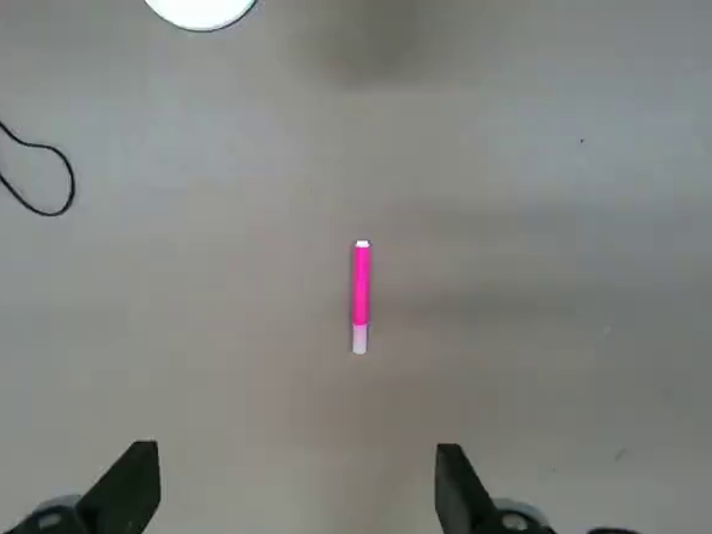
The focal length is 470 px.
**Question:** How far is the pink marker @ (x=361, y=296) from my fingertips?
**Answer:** 392 mm, roughly.

